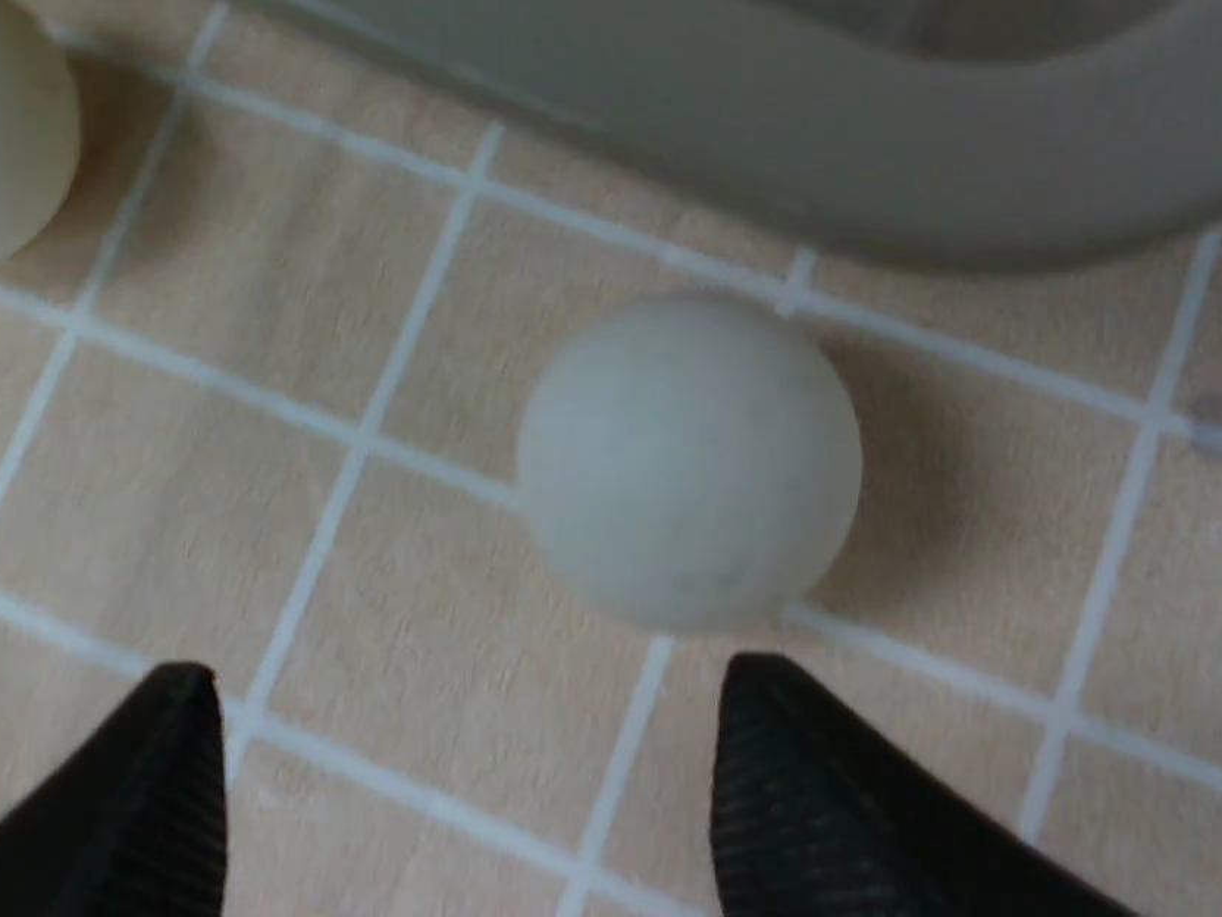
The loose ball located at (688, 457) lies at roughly 143 mm from the camera.
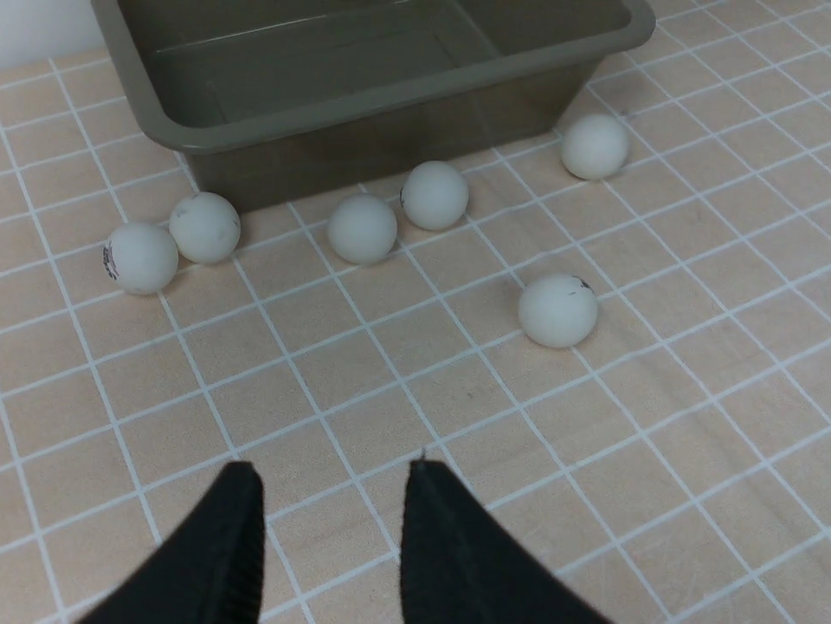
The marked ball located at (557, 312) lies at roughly 401 mm from the camera.
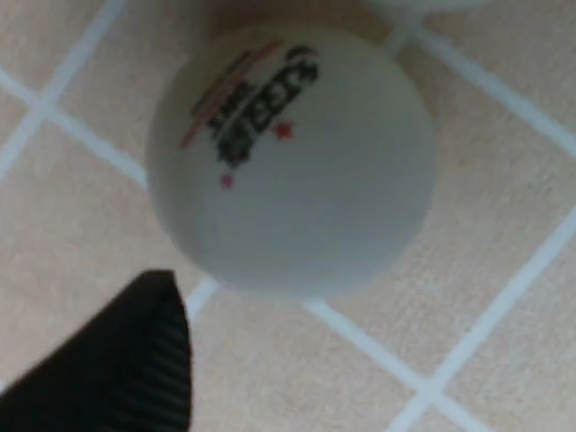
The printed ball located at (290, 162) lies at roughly 122 mm from the camera.
